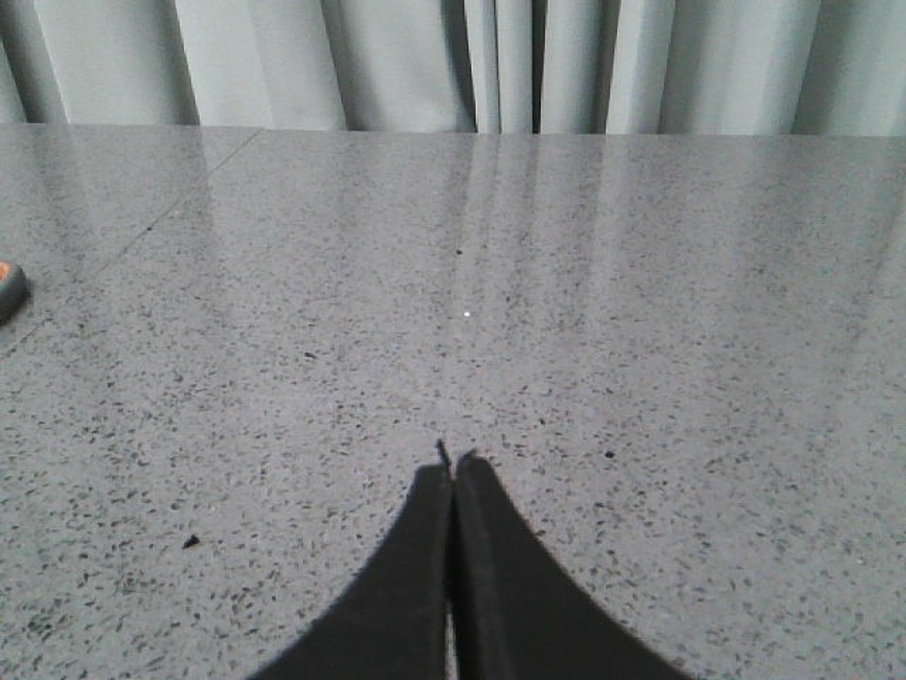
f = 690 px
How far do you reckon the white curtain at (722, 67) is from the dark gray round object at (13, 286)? Roughly 55.1cm.
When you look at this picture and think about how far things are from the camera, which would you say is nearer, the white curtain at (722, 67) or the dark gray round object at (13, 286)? The dark gray round object.
